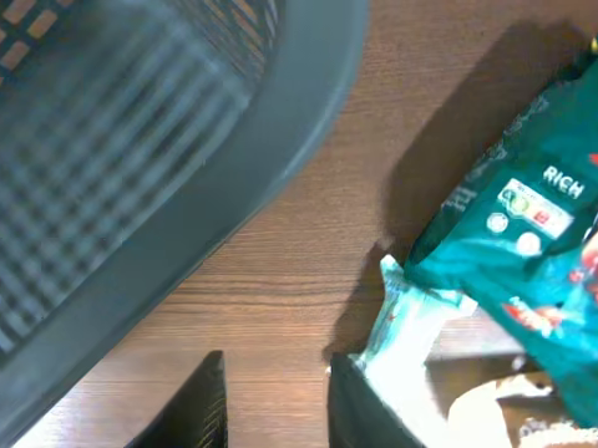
estimated depth of the spot at pixel [72, 400] ... 0.391 metres
estimated depth of the spot at pixel [302, 375] ... 0.373 metres
estimated depth of the spot at pixel [568, 40] ... 0.349 metres
estimated depth of the spot at pixel [160, 156] ... 0.357 metres
estimated depth of the spot at pixel [556, 100] ... 0.298 metres
estimated depth of the spot at pixel [506, 102] ... 0.354 metres
estimated depth of the spot at pixel [280, 240] ... 0.372 metres
